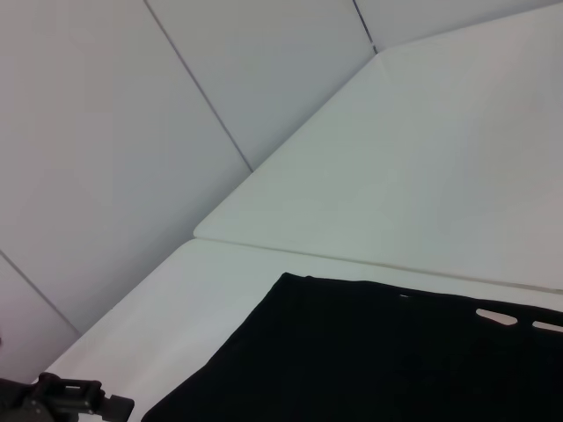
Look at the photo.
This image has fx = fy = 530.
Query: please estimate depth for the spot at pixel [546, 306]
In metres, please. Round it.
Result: 0.41 metres
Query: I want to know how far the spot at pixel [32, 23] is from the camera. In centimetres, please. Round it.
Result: 76 centimetres
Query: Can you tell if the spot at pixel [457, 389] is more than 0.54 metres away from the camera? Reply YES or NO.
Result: NO
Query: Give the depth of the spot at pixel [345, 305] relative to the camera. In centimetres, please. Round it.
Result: 52 centimetres
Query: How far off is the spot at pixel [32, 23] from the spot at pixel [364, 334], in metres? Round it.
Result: 0.64 metres
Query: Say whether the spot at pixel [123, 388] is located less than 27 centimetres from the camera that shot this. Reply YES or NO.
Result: NO
